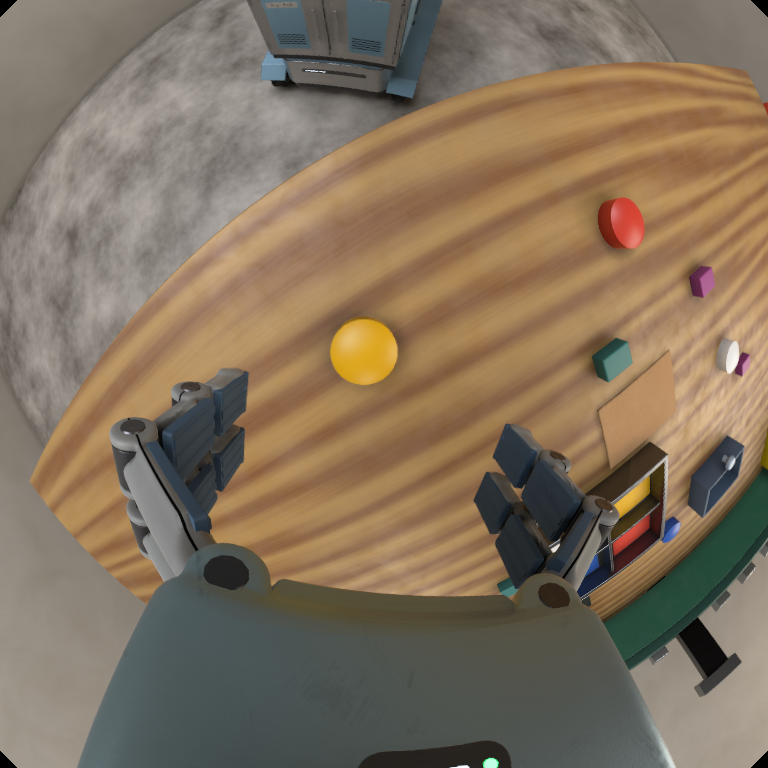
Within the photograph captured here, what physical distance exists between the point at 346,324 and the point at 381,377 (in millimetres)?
53

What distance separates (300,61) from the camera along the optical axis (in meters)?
0.604

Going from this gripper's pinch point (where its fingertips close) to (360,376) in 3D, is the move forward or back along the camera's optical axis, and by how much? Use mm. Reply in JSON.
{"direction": "forward", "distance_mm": 118}

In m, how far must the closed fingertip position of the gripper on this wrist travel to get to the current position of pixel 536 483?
0.075

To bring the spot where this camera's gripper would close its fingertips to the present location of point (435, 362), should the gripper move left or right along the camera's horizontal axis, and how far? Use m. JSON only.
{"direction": "right", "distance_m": 0.053}

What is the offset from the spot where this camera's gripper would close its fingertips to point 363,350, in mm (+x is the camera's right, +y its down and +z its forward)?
(-11, -55, 111)

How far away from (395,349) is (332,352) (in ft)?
0.171

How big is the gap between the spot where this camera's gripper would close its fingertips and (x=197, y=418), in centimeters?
8.0

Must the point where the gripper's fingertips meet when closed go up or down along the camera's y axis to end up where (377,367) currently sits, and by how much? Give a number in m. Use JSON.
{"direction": "up", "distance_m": 0.042}

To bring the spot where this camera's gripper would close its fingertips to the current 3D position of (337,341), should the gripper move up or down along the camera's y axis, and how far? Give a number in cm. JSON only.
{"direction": "up", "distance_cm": 6.3}

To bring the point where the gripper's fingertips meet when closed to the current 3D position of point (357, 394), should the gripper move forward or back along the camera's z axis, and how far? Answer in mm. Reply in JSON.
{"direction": "forward", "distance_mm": 152}

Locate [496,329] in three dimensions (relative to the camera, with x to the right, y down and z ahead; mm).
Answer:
(106, -52, 287)

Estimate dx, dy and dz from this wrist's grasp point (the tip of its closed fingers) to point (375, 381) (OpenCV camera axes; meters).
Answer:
(-0.002, -0.030, 0.125)

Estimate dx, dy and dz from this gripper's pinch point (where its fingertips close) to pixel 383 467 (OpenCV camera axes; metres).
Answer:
(0.005, 0.059, 0.180)

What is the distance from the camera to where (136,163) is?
2.668 feet

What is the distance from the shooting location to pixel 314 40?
0.492 meters

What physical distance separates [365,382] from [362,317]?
0.055 metres

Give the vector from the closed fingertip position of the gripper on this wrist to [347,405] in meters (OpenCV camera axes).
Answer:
(-0.029, -0.008, 0.155)

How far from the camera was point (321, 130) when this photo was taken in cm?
87.5

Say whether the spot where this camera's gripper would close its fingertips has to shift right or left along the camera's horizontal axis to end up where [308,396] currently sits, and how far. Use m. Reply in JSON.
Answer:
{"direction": "left", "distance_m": 0.065}
